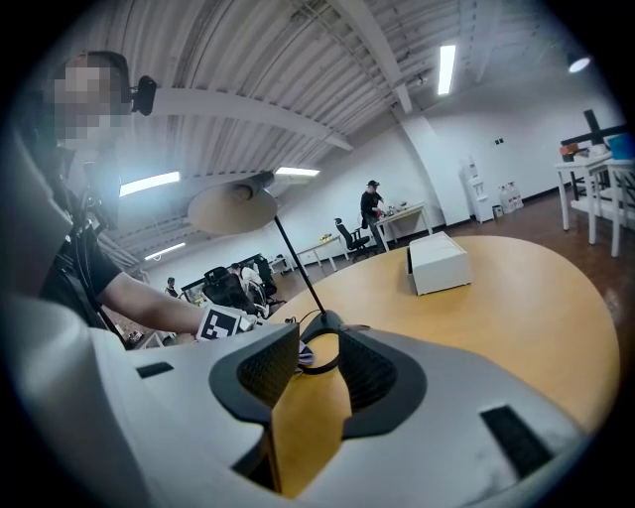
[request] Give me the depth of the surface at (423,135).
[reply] 2.19 m.
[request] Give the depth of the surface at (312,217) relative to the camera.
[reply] 4.62 m.
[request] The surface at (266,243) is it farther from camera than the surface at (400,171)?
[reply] Yes.
